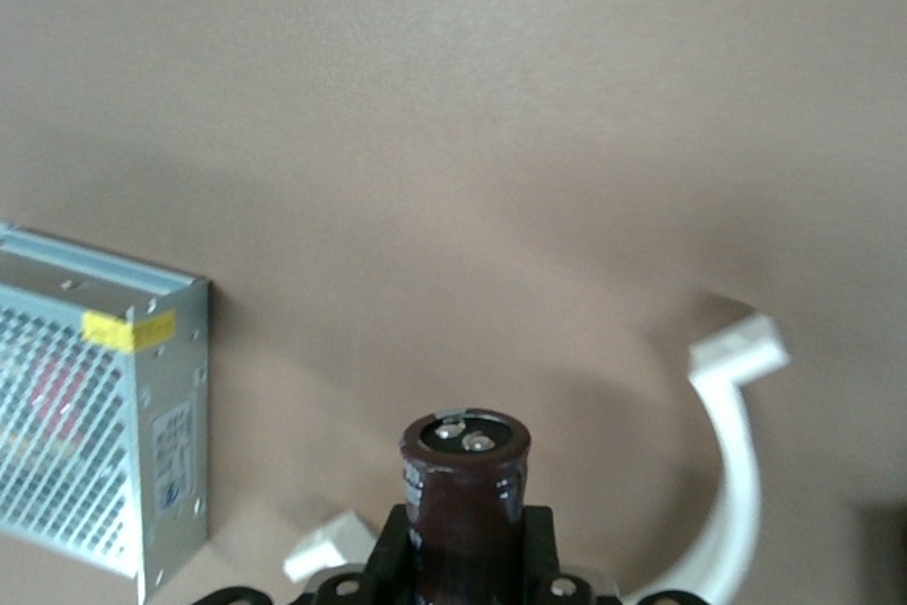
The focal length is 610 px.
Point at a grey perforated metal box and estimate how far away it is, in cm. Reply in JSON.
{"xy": [96, 396], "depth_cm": 20.9}
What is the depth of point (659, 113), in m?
0.18
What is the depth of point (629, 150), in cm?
18.1
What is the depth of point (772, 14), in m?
0.16
